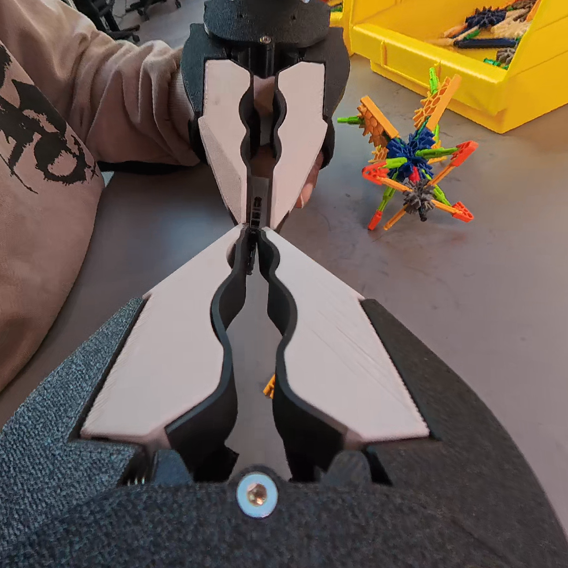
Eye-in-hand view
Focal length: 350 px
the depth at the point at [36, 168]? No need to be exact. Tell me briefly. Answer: I'd estimate 28 cm.
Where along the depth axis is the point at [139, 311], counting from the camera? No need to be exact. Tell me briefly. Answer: Roughly 9 cm from the viewpoint.
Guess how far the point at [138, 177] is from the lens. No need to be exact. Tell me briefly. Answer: Maybe 38 cm.
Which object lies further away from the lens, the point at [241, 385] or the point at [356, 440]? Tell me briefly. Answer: The point at [241, 385] is farther.
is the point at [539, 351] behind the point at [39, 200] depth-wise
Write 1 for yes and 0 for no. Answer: 0
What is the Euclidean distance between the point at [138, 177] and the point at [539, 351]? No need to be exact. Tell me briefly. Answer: About 38 cm apart.
